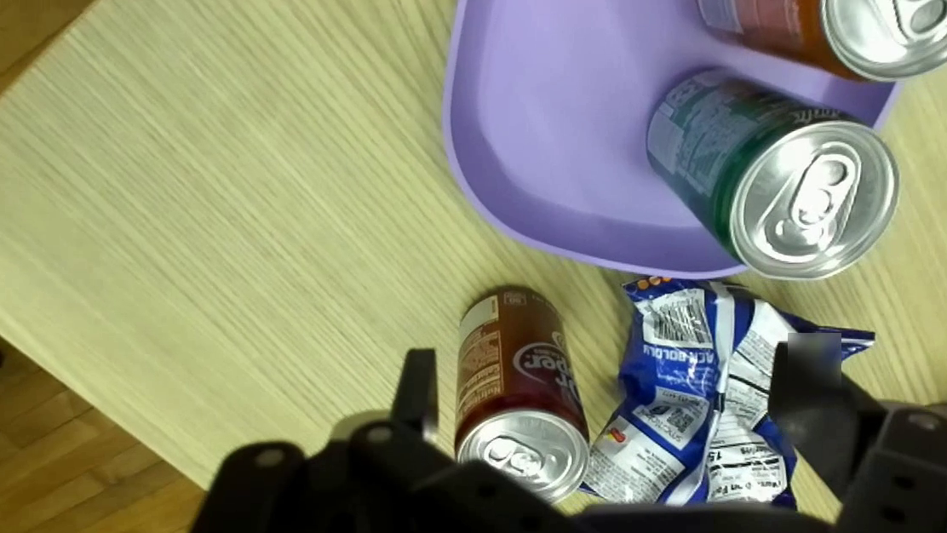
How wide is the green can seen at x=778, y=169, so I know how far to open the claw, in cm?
5.3 centimeters.
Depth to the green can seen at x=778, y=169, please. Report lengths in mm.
194 millimeters.
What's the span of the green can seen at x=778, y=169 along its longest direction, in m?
0.102 meters.
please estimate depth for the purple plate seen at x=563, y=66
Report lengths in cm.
27.9 centimeters.
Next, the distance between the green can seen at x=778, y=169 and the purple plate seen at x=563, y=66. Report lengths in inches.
4.7 inches.
